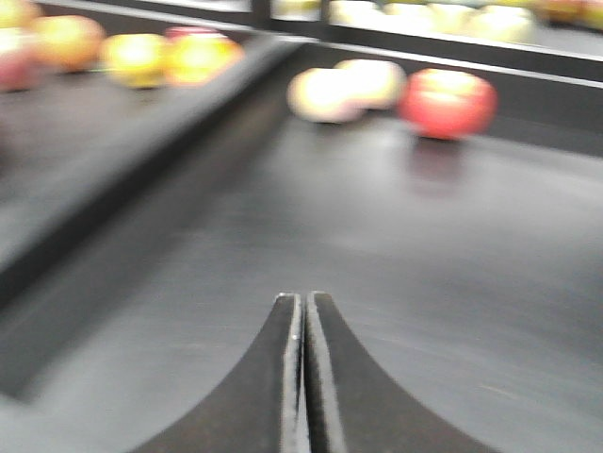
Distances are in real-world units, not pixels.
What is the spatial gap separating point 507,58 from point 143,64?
0.61 metres

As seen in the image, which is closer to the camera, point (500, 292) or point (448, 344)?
point (448, 344)

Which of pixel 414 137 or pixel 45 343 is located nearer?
pixel 45 343

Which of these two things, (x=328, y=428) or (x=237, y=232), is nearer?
(x=328, y=428)

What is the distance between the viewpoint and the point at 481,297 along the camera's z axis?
42.9cm

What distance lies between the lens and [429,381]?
0.36 m

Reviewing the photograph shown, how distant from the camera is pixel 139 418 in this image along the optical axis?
0.32 m

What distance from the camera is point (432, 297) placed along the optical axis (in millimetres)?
427

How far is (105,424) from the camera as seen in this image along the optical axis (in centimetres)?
31.9

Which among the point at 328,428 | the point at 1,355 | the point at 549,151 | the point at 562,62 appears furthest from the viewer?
the point at 562,62

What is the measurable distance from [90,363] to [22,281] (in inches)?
3.33

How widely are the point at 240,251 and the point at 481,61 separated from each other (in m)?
0.60

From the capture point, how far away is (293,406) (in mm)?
71

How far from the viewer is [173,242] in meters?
0.46

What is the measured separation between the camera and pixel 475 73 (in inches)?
28.58

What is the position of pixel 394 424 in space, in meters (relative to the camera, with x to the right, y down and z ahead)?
(0.013, 0.029, 0.064)

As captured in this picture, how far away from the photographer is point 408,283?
0.44 meters

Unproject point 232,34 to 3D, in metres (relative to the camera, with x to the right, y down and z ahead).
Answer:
(-0.127, -0.326, 0.863)

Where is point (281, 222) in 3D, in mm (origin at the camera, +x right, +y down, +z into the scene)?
(-22, 12, 505)

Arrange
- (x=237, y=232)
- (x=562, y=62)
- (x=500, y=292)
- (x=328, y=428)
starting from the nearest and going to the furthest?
1. (x=328, y=428)
2. (x=500, y=292)
3. (x=237, y=232)
4. (x=562, y=62)

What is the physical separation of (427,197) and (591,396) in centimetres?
26.9

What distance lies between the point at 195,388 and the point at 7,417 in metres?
0.14

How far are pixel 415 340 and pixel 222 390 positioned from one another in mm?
339
